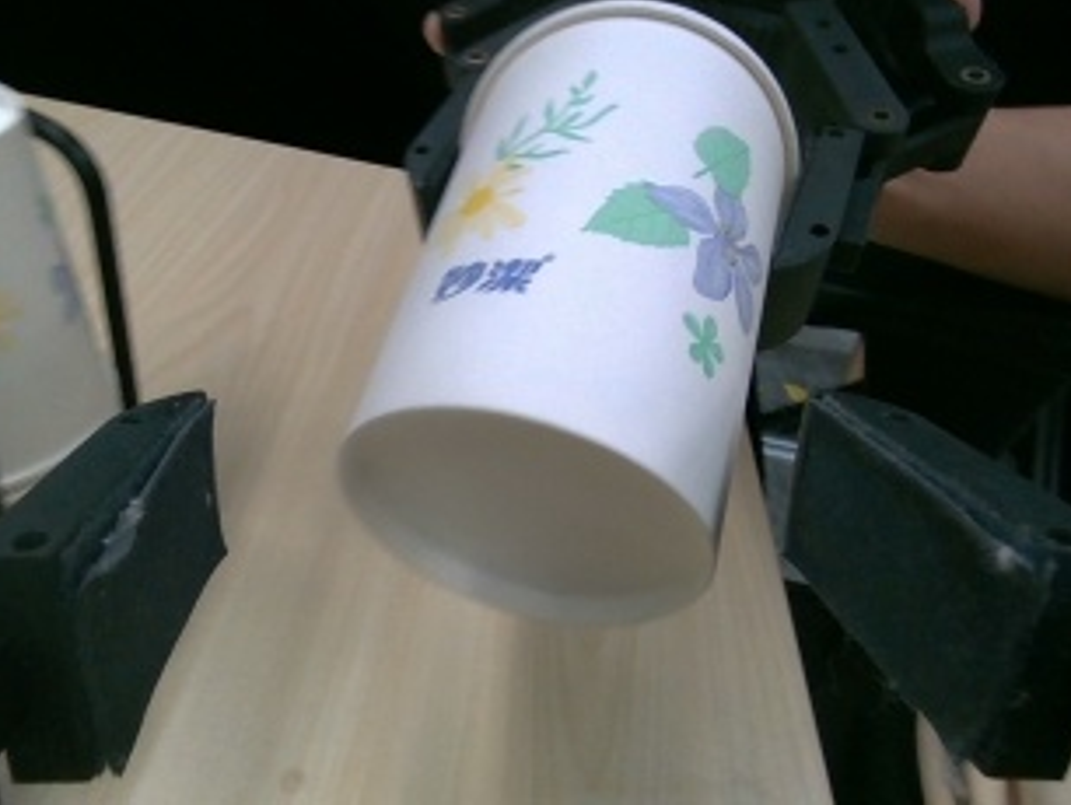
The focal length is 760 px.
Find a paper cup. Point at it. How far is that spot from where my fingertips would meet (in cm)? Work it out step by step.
Where the fingertips would meet: at (495, 435), depth ≈ 11.4 cm
Paper cup: at (537, 456), depth ≈ 10.1 cm
Ahead = object depth - fingertip depth = 10.1 - 11.4 = -1.3 cm
Right of the fingertips ≈ 0.4 cm
Down from the fingertips ≈ 0.2 cm
Distance = sqrt(ahead^2 + right^2 + down^2) = sqrt((-1.3)^2 + 0.4^2 + 0.2^2) = 1.4 cm
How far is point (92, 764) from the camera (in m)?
0.068
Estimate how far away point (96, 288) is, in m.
0.360
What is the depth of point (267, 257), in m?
0.407
